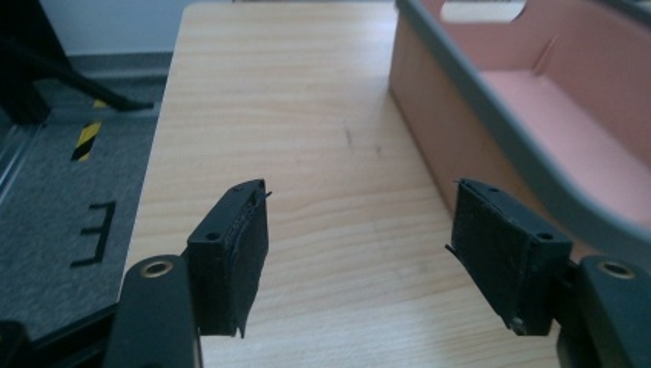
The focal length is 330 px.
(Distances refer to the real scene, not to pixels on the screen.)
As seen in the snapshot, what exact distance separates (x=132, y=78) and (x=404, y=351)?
56.61 inches

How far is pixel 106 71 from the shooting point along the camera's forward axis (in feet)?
4.211

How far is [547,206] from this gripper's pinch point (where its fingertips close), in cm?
7.7

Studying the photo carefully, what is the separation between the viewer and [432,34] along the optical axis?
20.7 cm

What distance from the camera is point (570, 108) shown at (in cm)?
31.4

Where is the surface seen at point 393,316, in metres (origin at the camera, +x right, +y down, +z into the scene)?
(0.036, 0.070, 0.175)

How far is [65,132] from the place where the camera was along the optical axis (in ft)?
3.404

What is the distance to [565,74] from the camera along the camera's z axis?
1.054 ft

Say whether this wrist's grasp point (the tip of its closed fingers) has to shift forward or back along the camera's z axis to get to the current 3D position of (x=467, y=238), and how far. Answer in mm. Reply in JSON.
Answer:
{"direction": "back", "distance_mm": 20}

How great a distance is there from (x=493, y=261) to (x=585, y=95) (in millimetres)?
313

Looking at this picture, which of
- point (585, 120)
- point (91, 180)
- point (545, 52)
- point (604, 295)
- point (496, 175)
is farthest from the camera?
point (91, 180)

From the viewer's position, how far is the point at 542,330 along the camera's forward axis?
0.242 feet

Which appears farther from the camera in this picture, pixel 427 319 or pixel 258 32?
pixel 258 32

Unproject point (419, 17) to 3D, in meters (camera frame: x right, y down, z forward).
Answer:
(0.063, -0.112, 0.223)

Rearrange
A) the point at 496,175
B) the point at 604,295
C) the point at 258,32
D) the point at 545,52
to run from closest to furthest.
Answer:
1. the point at 604,295
2. the point at 496,175
3. the point at 545,52
4. the point at 258,32

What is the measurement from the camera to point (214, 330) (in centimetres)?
7.2

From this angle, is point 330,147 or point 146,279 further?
point 330,147

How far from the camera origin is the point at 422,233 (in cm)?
21.2

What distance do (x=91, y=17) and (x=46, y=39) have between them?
0.227 m

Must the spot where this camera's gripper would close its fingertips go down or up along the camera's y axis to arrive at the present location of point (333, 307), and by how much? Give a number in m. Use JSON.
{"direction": "down", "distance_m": 0.058}

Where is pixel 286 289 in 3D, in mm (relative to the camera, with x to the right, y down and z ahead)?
(-22, 57, 182)

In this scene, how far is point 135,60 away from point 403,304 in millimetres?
1476

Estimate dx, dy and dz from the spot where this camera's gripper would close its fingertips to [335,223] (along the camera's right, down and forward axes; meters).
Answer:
(-0.003, 0.017, 0.099)

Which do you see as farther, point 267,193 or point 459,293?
point 267,193

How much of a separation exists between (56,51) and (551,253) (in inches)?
54.29

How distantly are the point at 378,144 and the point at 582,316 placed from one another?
21.2 centimetres

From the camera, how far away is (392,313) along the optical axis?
176 mm
